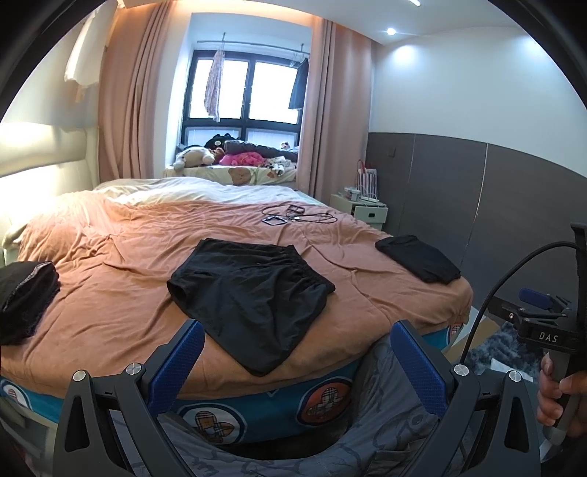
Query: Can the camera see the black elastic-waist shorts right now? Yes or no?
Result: Yes
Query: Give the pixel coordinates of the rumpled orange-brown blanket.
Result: (128, 264)
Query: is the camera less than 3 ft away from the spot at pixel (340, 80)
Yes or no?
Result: No
